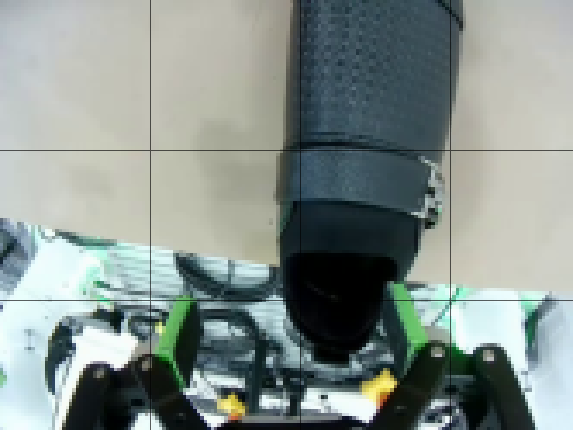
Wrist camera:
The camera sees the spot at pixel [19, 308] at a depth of 41.4 cm.
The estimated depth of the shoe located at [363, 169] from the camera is 11.6 cm.
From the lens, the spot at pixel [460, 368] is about 8.5 cm away.
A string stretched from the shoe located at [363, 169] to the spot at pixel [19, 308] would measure 60.4 cm.
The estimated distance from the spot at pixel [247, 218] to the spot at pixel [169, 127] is 9.2 cm.
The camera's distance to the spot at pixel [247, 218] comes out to 25.4 cm.
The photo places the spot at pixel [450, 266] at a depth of 25.6 cm.
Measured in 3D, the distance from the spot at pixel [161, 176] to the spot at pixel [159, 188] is 1.2 cm.
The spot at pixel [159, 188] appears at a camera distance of 24.7 cm.
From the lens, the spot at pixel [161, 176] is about 23.9 cm away.
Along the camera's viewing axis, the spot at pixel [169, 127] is 20.9 cm out.
